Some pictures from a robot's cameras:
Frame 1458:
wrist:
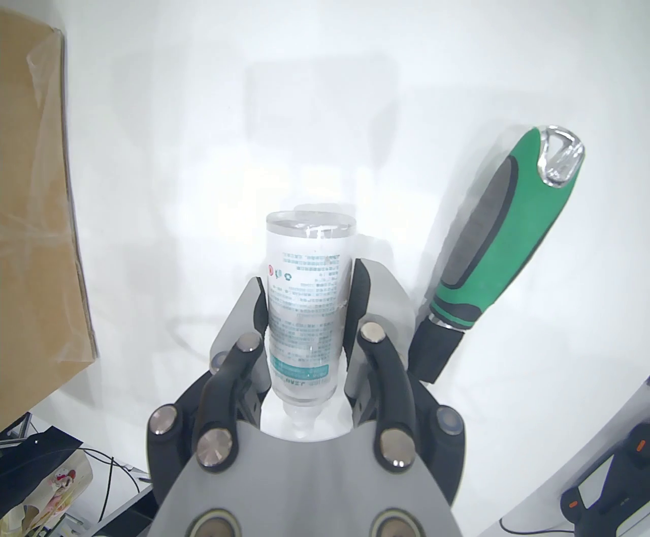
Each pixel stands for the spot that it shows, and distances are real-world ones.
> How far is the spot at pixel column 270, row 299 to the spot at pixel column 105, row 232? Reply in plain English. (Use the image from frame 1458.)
The 3D distance between the spot at pixel column 270, row 299 and the spot at pixel column 105, row 232 comes to 13.3 cm.
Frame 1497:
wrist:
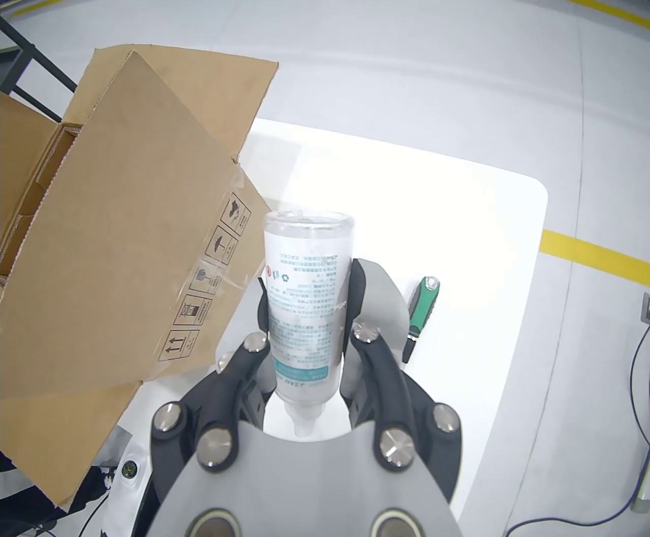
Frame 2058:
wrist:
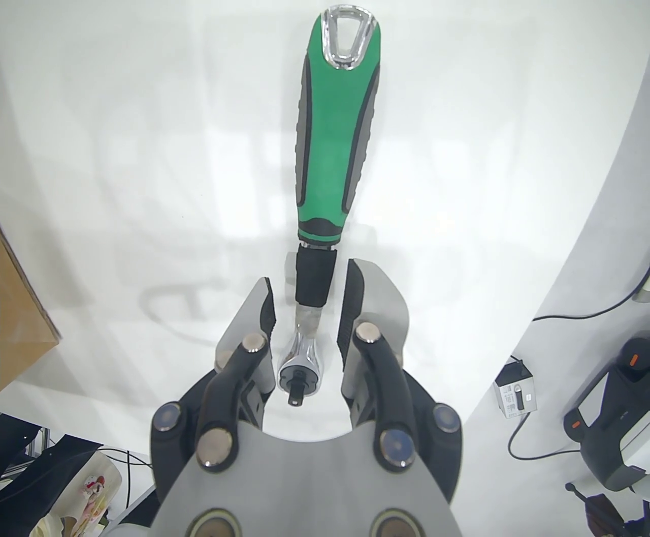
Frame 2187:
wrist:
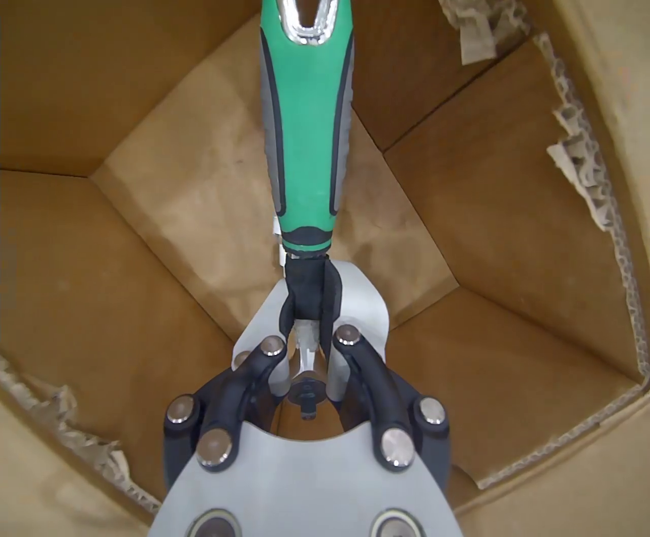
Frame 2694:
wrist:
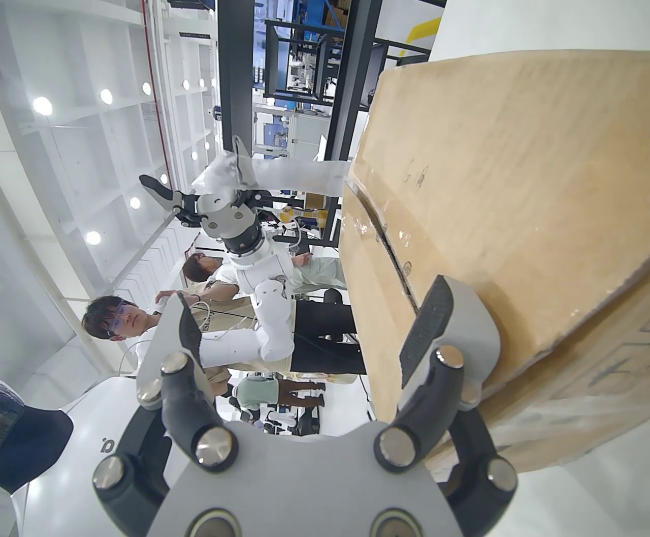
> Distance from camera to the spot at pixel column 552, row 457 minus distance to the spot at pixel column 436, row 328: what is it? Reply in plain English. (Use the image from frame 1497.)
The spot at pixel column 552, row 457 sits deeper in the scene than the spot at pixel column 436, row 328, by 40.9 cm.
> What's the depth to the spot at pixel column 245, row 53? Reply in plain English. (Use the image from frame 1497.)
The camera is separated from the spot at pixel column 245, row 53 by 133.2 cm.
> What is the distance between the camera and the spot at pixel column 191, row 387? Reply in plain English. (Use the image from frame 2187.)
The spot at pixel column 191, row 387 lies at roughly 18.7 cm from the camera.
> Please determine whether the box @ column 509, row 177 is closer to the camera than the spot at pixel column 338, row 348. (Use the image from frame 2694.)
yes
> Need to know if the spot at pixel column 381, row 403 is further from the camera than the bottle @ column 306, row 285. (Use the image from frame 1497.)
no
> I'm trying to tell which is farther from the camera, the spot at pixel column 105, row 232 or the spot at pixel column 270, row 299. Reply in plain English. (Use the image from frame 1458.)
Comparing the spot at pixel column 270, row 299 and the spot at pixel column 105, row 232, the more distant object is the spot at pixel column 105, row 232.
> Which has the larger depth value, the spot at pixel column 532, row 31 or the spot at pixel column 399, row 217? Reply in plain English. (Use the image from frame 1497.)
Of the spot at pixel column 532, row 31 and the spot at pixel column 399, row 217, the more remote from the camera is the spot at pixel column 532, row 31.
